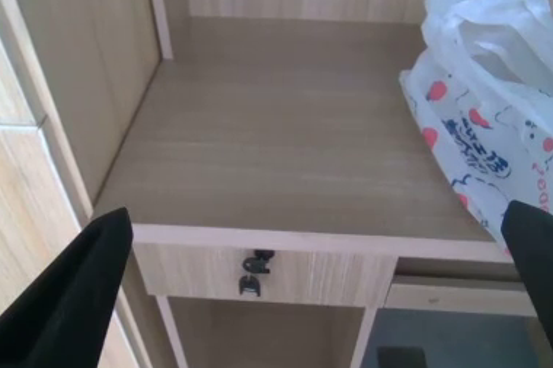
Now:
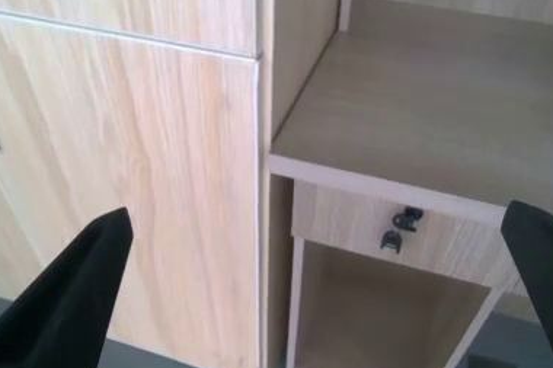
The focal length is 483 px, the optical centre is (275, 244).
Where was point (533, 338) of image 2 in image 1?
[432, 318]
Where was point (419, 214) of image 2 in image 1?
[270, 254]
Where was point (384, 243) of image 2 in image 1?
[243, 288]
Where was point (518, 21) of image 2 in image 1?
[347, 23]
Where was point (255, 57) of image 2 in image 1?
[35, 124]
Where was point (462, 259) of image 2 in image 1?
[327, 286]
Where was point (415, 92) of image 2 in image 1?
[249, 118]
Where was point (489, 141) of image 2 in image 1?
[329, 161]
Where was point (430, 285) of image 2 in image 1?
hidden
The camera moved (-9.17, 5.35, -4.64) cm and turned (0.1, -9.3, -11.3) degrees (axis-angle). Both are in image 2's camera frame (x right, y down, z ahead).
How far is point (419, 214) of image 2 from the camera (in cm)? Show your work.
Match in image 1: (270, 254)
Lens distortion: small
Without the rotation = (270, 254) rotated by (-0.1, 9.3, 11.3) degrees = (346, 262)
Shift in x = 346 − 419 = -73 px
Pixels from centre = 346 − 275 = 71 px
Depth = (focal length × move right − pixels from centre × move ahead) ÷ shift = (483 × (-9.17) − 71 × (-4.64)) ÷ (-73) = (-4429.11 − (-329.44)) ÷ (-73) = -4099.67 ÷ (-73) = 56.2 cm
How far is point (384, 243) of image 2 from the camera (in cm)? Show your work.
Match in image 1: (243, 288)
Lens distortion: small
Without the rotation = (243, 288) rotated by (-0.1, 9.3, 11.3) degrees = (313, 289)
Shift in x = 313 − 384 = -71 px
Pixels from centre = 313 − 275 = 38 px
Depth = (focal length × move right − pixels from centre × move ahead) ÷ shift = (483 × (-9.17) − 38 × (-4.64)) ÷ (-71) = (-4429.11 − (-176.32)) ÷ (-71) = -4252.79 ÷ (-71) = 59.9 cm
